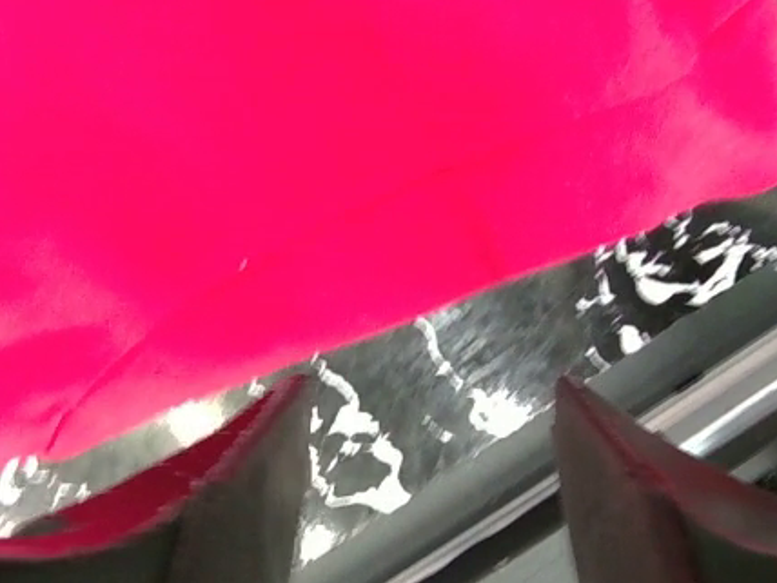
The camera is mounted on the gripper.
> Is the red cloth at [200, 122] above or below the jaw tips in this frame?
Above.
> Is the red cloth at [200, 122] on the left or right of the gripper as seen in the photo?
Left.
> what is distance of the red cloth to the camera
14.2 cm.
